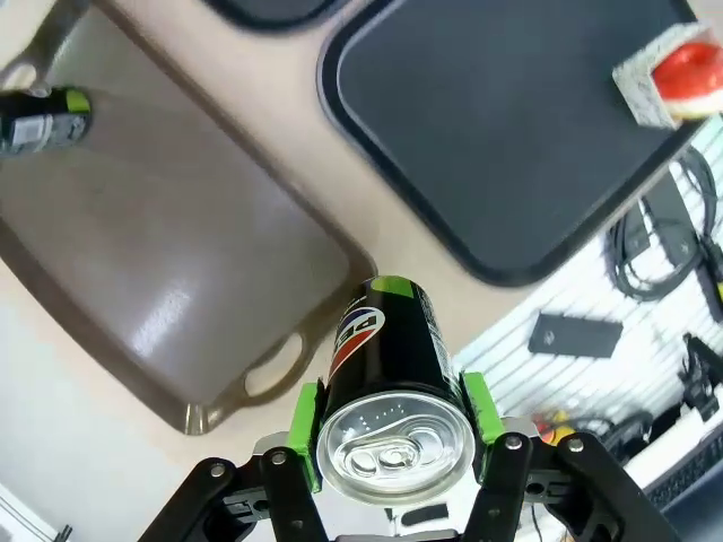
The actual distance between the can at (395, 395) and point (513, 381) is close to 20.2 inches.
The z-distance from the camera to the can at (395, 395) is 4.8 inches.
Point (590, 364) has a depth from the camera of 22.2 inches.
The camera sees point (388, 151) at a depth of 12.0 inches.
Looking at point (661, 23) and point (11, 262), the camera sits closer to point (661, 23).
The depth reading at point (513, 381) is 22.5 inches.
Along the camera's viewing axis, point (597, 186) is 12.4 inches out.
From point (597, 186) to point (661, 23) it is 7.1 inches.
